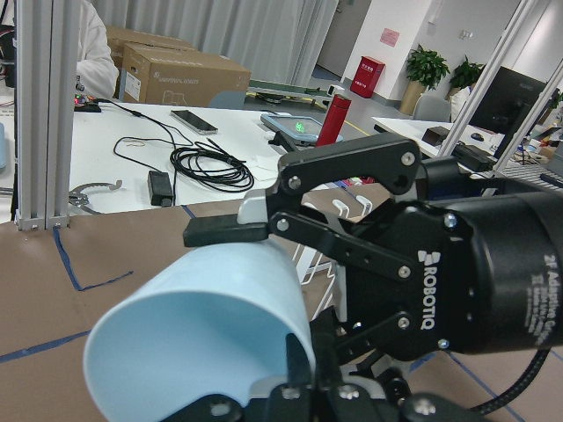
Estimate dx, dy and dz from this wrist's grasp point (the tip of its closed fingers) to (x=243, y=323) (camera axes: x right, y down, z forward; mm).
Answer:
(-31, -6, 30)

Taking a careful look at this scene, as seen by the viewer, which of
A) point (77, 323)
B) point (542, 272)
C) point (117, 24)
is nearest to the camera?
point (542, 272)

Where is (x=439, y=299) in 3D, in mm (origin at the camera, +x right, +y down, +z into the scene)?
(71, 39, 186)

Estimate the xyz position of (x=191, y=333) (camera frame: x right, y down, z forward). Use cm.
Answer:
(-4.1, 5.4, 18.2)

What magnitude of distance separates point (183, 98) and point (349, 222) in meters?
3.05

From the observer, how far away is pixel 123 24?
3288 mm

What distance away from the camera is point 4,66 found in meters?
1.04

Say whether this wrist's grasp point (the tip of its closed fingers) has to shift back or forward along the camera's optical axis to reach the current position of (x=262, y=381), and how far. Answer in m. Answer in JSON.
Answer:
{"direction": "back", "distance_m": 0.022}

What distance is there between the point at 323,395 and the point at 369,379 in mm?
74

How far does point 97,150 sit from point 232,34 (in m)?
3.31

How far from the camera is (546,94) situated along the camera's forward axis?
1.56 m

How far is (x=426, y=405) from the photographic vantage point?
10.4cm

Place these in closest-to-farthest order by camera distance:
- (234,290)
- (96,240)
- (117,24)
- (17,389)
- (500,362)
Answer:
(234,290) < (17,389) < (96,240) < (500,362) < (117,24)

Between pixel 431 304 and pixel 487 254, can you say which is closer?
pixel 487 254

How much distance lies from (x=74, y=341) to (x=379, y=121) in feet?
6.67

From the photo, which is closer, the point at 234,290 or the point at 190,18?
the point at 234,290

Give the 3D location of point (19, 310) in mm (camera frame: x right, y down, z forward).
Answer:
(-320, 119, 493)

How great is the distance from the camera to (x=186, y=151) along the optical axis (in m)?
1.14

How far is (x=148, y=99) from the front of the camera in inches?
111.44

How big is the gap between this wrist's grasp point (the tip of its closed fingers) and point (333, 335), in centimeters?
3.7

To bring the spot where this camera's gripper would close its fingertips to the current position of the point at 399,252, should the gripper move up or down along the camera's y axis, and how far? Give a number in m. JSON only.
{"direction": "up", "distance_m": 0.040}

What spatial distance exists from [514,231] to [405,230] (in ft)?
0.14

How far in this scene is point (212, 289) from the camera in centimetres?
13.0

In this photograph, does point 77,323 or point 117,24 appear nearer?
point 77,323

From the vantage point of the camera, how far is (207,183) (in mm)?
1050

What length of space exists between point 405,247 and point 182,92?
3.05m

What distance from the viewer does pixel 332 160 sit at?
166 millimetres
